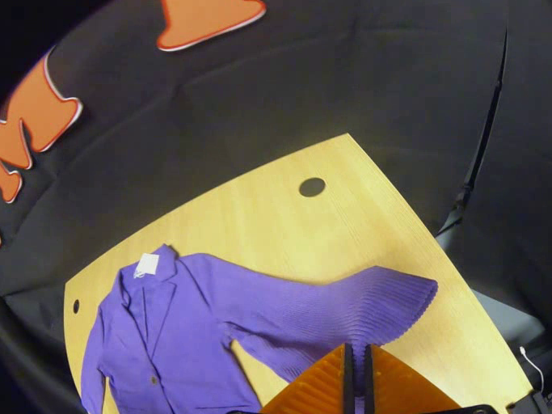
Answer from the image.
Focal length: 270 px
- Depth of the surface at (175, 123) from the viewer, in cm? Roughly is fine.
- The depth is 43 cm.
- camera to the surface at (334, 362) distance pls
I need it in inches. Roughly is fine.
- That's 4 in.
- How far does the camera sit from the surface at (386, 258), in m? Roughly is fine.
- Its depth is about 0.37 m.
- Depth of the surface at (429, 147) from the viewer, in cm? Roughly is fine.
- It's 59 cm away.
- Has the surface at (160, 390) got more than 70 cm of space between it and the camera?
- no
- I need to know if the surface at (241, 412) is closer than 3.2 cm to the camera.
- no
